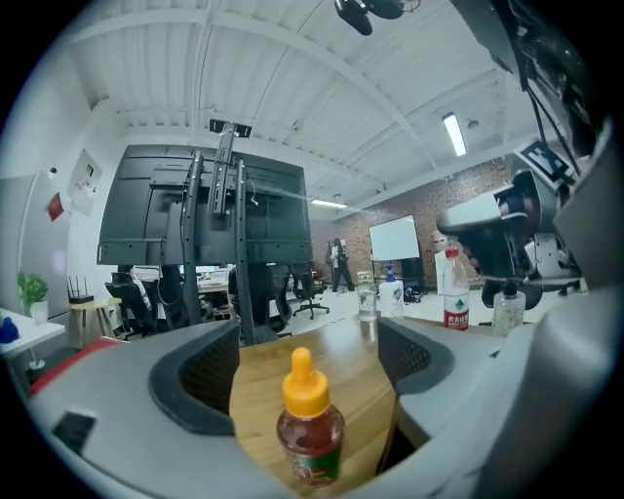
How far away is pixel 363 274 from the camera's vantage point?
587 mm

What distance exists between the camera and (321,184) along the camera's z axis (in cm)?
429.4

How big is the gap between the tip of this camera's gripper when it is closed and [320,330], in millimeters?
477

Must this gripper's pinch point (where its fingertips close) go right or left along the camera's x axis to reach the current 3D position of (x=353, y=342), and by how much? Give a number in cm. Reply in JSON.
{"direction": "right", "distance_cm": 12.1}

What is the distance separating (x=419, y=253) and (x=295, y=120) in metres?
3.761

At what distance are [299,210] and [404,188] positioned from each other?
4314 mm

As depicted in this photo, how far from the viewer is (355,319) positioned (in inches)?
22.74

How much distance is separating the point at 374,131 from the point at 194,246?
325.4cm

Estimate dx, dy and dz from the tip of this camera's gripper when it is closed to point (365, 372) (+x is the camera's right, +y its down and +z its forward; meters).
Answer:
(0.111, 0.228, 0.149)

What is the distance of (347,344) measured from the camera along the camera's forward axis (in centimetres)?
39.4

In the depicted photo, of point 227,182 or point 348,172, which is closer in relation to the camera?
point 227,182

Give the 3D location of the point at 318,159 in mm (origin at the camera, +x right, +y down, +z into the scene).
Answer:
(150, -1928, 2971)

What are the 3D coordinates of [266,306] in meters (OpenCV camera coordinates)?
(-0.491, 0.657, 1.513)

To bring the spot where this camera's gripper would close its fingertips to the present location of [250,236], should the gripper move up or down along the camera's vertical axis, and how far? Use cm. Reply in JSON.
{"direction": "up", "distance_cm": 11.5}

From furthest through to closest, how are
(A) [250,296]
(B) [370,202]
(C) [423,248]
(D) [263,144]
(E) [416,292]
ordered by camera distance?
1. (B) [370,202]
2. (C) [423,248]
3. (E) [416,292]
4. (D) [263,144]
5. (A) [250,296]

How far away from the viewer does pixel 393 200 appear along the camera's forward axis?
166.83 inches

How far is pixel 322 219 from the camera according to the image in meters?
6.432

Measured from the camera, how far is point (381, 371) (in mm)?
250

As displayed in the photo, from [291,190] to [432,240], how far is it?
4042 mm

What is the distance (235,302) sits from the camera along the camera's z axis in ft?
5.410

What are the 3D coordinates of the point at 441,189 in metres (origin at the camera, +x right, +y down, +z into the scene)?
(3.439, -1.520, 3.027)

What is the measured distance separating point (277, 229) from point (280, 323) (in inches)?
45.97

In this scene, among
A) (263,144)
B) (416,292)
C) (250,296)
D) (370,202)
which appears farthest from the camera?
(370,202)

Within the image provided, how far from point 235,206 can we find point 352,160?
3.391 m

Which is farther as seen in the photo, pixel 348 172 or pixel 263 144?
pixel 348 172

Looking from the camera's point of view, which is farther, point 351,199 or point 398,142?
point 351,199

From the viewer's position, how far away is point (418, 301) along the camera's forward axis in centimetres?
268.3
